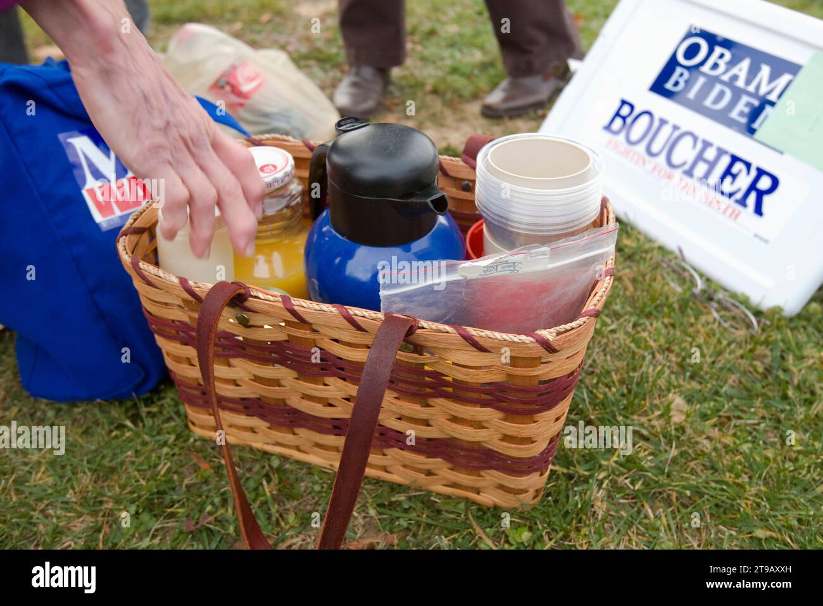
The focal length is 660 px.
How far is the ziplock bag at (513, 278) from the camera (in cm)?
83.9
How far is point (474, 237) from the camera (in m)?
1.078
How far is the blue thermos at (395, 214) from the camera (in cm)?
86.5
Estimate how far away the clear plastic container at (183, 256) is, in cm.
96.5
